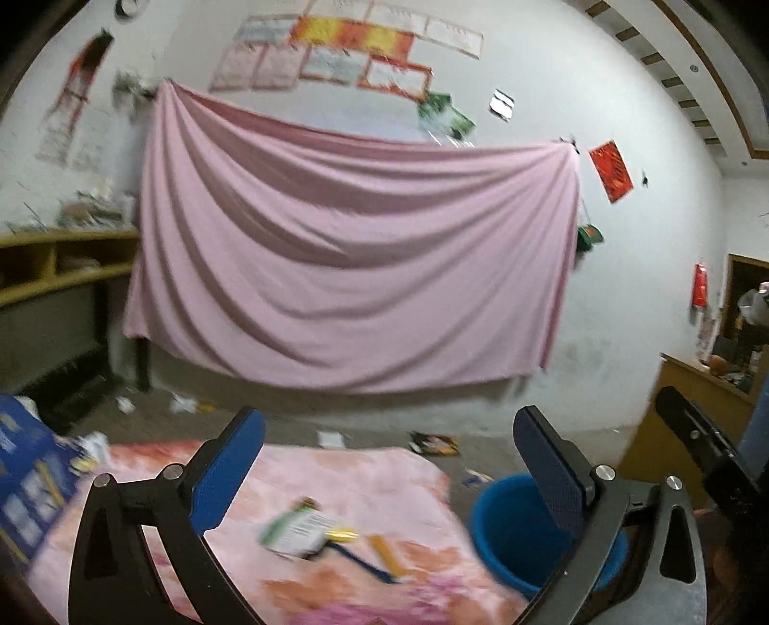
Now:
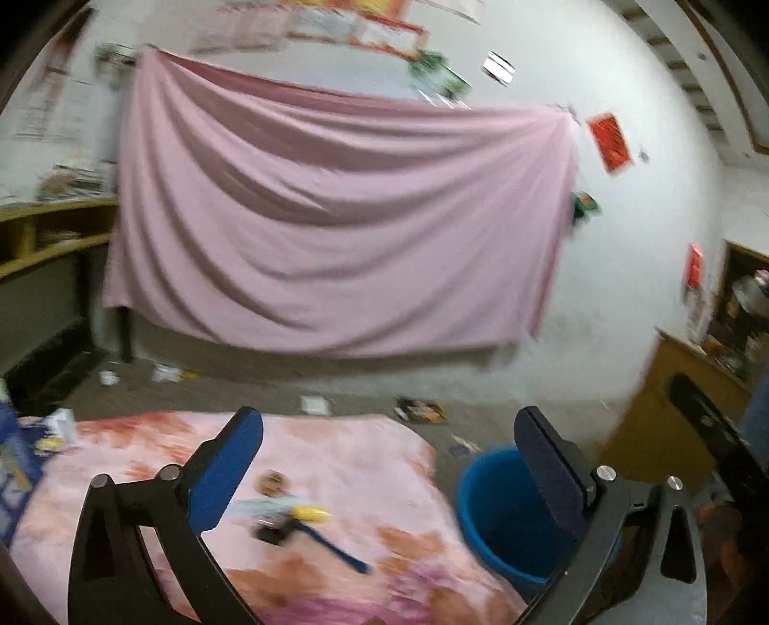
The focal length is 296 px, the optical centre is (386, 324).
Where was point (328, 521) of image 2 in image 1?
[356, 539]
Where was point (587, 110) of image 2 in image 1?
[588, 141]
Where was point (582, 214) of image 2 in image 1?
[585, 244]
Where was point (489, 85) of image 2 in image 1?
[494, 122]
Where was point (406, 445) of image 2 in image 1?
[424, 473]
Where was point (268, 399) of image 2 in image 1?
[286, 432]
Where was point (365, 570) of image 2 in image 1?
[390, 580]
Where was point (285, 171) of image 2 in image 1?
[302, 213]
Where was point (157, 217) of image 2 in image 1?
[178, 252]
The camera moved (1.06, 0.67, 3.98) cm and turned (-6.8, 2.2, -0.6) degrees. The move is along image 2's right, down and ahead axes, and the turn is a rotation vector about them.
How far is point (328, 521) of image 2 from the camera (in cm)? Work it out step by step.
Same point in image 1: (356, 539)
Lens distortion: too large to triangulate
Depth by eye ≈ 22.8 cm
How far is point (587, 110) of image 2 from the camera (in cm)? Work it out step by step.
Same point in image 1: (588, 141)
Lens distortion: too large to triangulate
Depth by eye ≈ 94.0 cm
